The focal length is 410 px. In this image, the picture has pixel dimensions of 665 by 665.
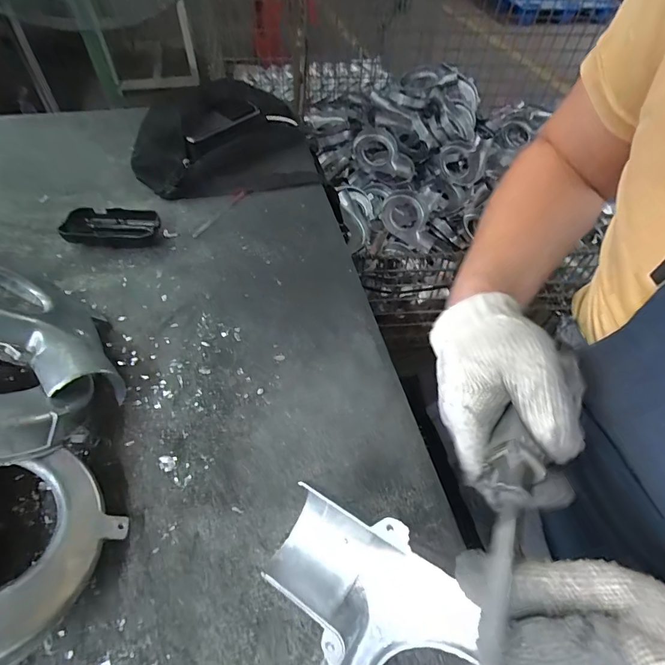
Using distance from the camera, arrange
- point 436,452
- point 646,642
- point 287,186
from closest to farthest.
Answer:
point 646,642 < point 436,452 < point 287,186

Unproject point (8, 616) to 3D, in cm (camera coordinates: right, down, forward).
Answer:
(-17.8, 15.7, 22.3)

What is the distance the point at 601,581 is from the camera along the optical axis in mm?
174

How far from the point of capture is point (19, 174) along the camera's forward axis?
1.851ft

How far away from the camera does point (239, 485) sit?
0.327 metres

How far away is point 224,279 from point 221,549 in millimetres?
281

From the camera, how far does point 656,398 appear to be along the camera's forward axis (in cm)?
20.7

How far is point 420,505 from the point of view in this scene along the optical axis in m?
0.323

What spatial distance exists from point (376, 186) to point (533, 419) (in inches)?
42.82

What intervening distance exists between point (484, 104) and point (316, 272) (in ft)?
4.808

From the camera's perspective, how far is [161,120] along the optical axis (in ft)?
1.843

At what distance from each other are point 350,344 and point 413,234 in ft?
2.843

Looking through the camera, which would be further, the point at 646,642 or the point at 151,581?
the point at 151,581

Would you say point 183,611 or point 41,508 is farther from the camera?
point 41,508

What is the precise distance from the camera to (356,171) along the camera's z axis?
1.280 m

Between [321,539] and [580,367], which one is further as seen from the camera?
[580,367]

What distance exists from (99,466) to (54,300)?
0.523 feet

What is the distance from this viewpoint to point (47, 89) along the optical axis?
6.981 feet

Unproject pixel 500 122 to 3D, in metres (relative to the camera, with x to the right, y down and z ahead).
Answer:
(0.609, -0.761, 1.471)

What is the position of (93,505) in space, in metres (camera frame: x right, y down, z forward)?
(-0.168, 0.122, 0.286)

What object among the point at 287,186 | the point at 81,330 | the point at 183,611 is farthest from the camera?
the point at 287,186

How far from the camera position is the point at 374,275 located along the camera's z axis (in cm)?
104.9

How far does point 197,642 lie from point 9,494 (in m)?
0.190
